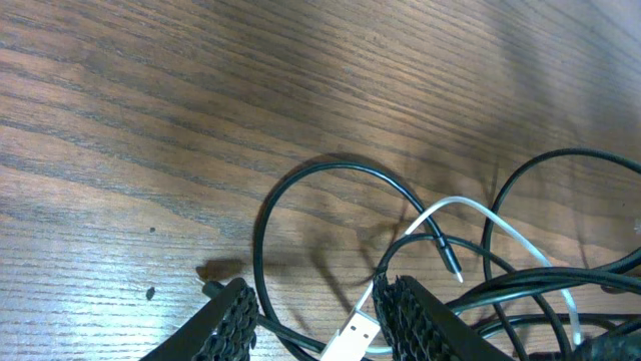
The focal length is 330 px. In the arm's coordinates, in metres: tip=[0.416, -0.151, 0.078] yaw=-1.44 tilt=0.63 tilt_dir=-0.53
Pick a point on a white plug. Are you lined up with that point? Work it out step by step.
White plug: at (348, 345)
Spot straight below the gripper: (256, 249)
Offset right in the image ≈ 0.026 m
Offset up in the image ≈ -0.032 m
Image right, in the arm's axes = (cos(yaw), sin(yaw)) = (cos(-1.44), sin(-1.44)) = (0.130, -0.991)
Image up, in the arm's axes = (-sin(yaw), cos(yaw)) = (0.991, 0.130)
Move = offset right × image right + offset up × image up = 0.026 × (0.130, -0.991) + (-0.032) × (0.991, 0.130) = (-0.028, -0.030) m
Target = tip + move = (0.416, -0.151) + (-0.028, -0.030) = (0.388, -0.181) m
Distance to move = √((-0.028)² + (-0.030)²) = 0.041 m
Lined up (within 0.02 m)? 0.041 ≥ 0.02, so no
